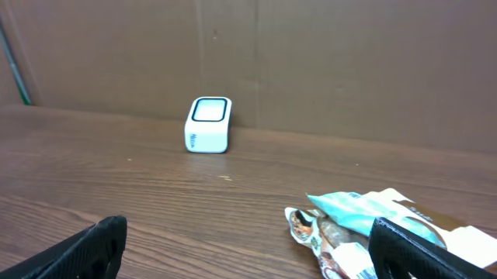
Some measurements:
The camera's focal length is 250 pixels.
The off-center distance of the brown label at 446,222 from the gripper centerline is 26.8 cm right.
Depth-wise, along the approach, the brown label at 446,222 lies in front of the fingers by 18.9 cm.
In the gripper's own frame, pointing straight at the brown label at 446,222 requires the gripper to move down.
